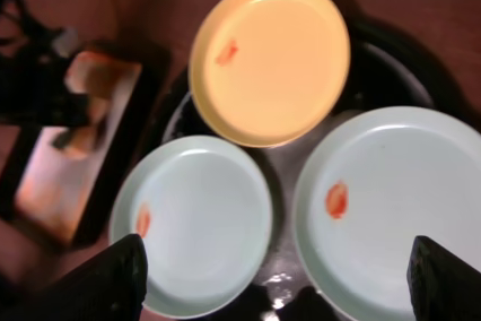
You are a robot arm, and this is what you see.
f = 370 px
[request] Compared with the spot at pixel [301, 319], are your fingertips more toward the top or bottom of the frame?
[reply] top
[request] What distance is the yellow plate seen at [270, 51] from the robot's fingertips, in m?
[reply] ~0.338 m
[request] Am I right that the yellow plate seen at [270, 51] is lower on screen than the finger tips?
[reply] no
